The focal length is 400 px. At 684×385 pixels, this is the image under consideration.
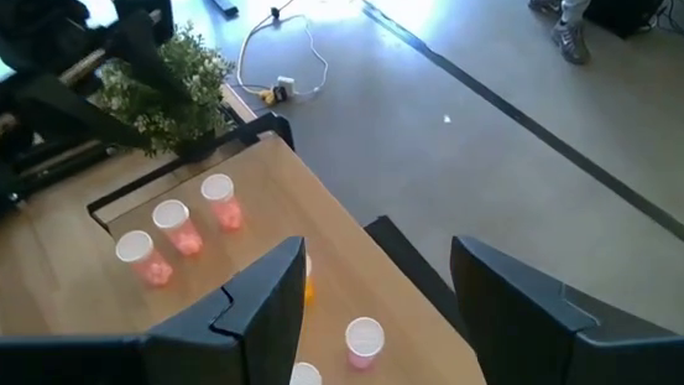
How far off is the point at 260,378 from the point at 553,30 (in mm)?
2607

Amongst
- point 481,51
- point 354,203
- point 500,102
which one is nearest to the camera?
point 354,203

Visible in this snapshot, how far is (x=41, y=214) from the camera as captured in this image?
0.573 meters

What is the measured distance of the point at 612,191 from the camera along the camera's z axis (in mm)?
1606

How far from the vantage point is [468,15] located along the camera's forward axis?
2.299 meters

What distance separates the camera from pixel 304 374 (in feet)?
0.860

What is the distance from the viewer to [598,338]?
57 millimetres

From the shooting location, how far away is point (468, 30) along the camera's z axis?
7.289ft

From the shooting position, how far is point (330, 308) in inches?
13.86

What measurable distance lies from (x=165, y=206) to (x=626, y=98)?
2243mm

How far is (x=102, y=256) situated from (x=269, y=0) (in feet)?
7.391

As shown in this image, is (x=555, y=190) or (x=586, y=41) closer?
(x=555, y=190)

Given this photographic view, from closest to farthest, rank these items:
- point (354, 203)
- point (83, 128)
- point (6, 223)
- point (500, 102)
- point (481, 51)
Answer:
1. point (83, 128)
2. point (6, 223)
3. point (354, 203)
4. point (500, 102)
5. point (481, 51)

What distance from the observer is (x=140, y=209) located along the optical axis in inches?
15.97

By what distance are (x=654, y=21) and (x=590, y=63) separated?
24.68 inches

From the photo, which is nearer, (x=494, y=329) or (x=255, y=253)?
(x=494, y=329)

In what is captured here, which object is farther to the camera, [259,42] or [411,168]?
[259,42]

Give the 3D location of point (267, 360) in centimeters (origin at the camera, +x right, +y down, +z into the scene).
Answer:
(-1.3, 2.9, 7.0)

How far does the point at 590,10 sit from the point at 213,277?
2678mm

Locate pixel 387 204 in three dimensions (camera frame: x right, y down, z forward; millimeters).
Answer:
(179, 47, 1572)

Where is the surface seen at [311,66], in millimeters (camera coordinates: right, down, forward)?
(-159, -651, 2053)

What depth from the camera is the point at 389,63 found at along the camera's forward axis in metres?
2.060

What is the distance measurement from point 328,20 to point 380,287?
2207mm
